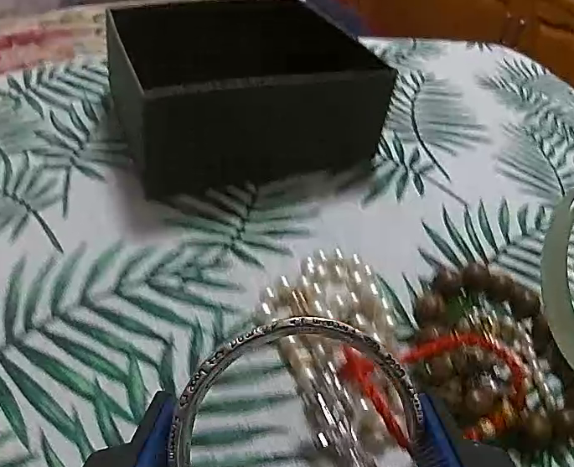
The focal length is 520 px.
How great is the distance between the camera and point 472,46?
0.46m

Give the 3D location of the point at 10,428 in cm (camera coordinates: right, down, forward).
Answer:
(-9.2, 6.3, 14.4)

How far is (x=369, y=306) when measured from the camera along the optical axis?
0.608 feet

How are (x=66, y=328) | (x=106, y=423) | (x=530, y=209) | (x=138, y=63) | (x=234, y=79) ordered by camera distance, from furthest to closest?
(x=234, y=79), (x=138, y=63), (x=530, y=209), (x=66, y=328), (x=106, y=423)

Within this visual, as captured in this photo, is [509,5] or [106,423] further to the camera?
[509,5]

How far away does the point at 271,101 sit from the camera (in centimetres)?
22.3

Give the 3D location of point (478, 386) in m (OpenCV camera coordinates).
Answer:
(0.063, 0.050, 0.156)

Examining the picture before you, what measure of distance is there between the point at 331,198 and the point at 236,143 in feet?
0.18

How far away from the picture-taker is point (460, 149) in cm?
30.8

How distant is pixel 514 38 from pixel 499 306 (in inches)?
57.96

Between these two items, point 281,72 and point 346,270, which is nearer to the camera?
point 346,270

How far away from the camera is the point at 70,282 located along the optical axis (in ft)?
0.64

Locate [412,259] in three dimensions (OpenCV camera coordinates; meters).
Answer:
(0.057, 0.011, 0.228)

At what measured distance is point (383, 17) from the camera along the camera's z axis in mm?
1932

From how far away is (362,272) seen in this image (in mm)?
212

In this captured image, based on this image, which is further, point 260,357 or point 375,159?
point 375,159

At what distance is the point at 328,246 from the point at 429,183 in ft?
0.28

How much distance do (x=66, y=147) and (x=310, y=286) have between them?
15.9 cm

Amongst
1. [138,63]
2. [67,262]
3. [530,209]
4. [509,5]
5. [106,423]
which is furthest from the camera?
[509,5]

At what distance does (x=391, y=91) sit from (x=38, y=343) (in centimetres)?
19.7

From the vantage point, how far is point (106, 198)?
0.23 meters

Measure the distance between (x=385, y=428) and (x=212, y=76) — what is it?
0.825 feet

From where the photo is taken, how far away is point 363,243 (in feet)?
0.76
